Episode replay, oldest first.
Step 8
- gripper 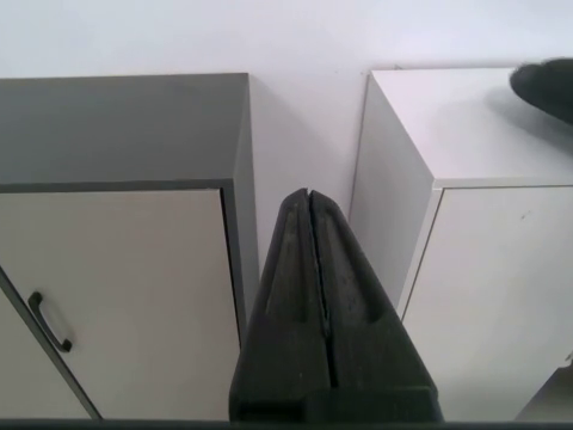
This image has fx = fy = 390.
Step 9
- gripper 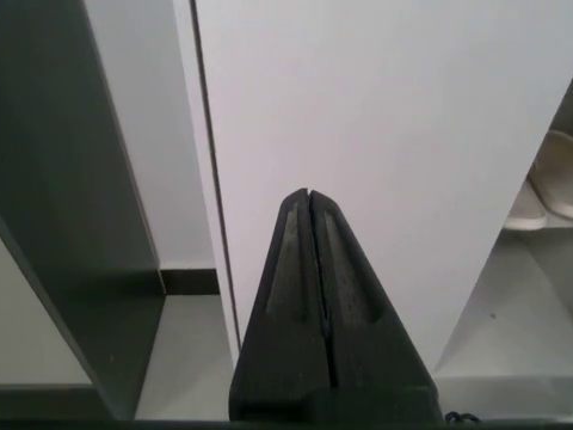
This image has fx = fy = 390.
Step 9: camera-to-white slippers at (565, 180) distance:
46.4cm.
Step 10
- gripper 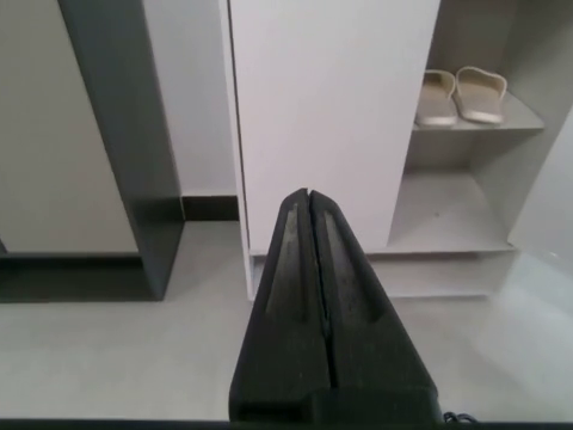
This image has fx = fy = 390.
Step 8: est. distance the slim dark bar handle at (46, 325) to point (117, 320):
8.1cm.
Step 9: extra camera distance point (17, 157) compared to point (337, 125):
6.8cm.
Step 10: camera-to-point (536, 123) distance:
63.4cm.
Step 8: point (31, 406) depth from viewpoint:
60.8cm.
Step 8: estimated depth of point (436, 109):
45.6cm.
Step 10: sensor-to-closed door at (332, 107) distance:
54.4cm.
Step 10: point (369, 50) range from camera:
50.0cm.
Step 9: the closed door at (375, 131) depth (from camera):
29.1cm.
